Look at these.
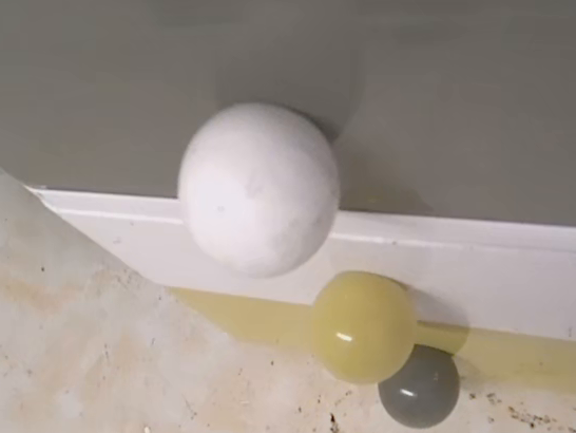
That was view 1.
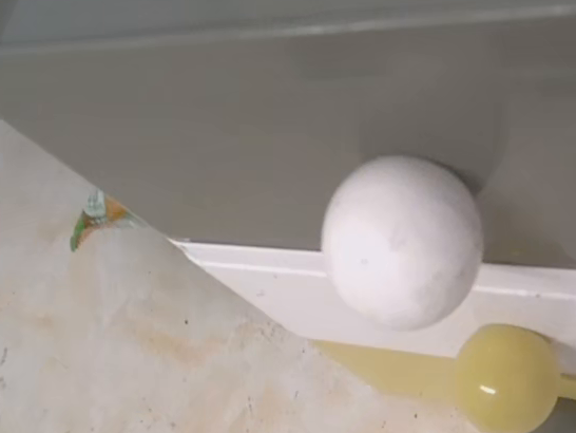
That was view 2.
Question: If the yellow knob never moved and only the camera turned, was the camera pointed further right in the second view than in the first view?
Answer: no

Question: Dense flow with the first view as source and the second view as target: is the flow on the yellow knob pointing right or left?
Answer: right

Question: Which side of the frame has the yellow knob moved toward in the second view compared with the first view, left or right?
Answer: right

